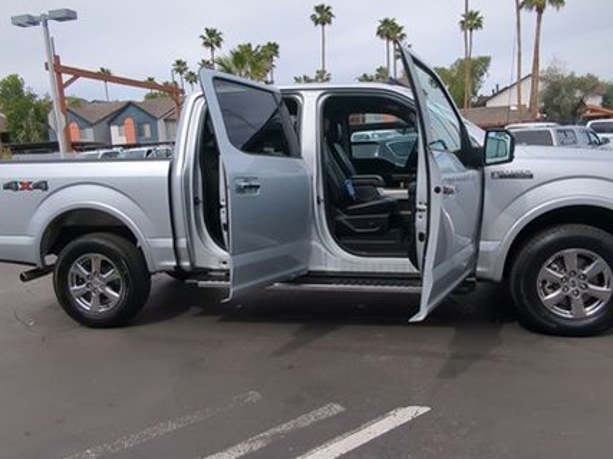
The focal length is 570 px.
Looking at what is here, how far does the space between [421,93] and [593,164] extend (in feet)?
5.05

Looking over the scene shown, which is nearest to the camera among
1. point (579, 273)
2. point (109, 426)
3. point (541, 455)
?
point (541, 455)

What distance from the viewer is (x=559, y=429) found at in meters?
3.06

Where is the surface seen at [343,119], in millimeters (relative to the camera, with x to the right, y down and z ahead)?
(375, -1102, 5683)

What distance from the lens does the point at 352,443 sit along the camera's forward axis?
305 centimetres

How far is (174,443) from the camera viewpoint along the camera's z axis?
3.16m

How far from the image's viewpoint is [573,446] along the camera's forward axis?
2.89 metres

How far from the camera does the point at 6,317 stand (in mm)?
5720

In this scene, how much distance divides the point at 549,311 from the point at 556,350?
315 millimetres

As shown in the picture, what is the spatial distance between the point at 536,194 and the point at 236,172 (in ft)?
7.34

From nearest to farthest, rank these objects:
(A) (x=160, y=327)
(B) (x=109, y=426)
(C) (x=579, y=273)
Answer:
(B) (x=109, y=426) → (C) (x=579, y=273) → (A) (x=160, y=327)

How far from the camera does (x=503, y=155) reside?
13.6 ft

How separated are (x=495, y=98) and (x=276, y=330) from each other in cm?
7655

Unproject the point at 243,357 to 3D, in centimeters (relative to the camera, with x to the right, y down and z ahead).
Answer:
(-48, 98, 430)

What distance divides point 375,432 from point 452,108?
266 centimetres

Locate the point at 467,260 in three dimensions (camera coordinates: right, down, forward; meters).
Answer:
(1.21, 0.23, 4.24)

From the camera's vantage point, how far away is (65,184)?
4947mm

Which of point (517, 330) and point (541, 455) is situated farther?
point (517, 330)

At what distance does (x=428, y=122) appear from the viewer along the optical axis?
3647mm

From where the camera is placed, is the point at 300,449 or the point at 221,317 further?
the point at 221,317

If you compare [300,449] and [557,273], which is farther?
[557,273]

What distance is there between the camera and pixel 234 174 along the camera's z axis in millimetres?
3964

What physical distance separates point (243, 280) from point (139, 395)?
1.03 meters
